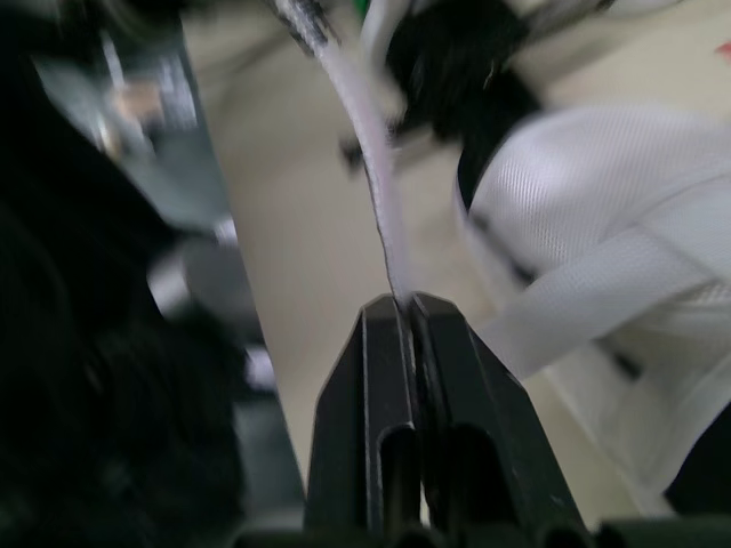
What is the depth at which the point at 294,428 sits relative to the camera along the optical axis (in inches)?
8.20

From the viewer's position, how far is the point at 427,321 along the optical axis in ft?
0.255

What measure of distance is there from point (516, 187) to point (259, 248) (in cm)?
17.7

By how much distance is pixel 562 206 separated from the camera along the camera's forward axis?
12.1 centimetres

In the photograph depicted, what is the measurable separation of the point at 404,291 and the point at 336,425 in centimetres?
3.3

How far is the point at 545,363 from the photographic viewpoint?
0.106 m

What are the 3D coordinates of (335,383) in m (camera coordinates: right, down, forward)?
(-0.005, 0.016, 0.069)

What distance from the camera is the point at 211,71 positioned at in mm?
371

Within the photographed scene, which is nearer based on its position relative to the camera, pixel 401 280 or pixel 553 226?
pixel 401 280

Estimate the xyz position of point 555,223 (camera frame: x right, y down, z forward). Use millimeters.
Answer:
(53, -16, 123)

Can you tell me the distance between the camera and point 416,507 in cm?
6.1

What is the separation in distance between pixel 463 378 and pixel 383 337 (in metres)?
0.015

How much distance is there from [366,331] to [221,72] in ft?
1.189

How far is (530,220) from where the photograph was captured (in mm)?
128

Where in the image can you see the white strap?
(379, 194)

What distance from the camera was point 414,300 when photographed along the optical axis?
87 mm
